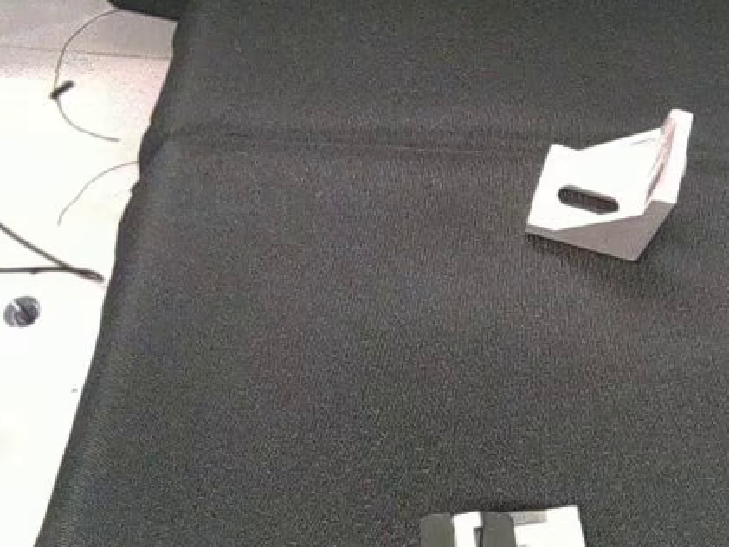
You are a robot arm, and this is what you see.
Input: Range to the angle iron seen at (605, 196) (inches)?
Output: Somewhere near 9.3 inches.
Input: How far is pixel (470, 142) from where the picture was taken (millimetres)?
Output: Roughly 255 millimetres from the viewpoint.
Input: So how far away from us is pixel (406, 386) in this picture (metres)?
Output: Approximately 0.215 metres.
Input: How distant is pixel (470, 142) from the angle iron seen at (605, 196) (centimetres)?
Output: Best guess: 5.4 centimetres.
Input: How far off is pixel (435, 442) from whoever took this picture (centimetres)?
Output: Pixel (435, 442) sits about 20.7 centimetres away.
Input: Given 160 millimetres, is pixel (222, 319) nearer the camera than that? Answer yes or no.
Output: No.
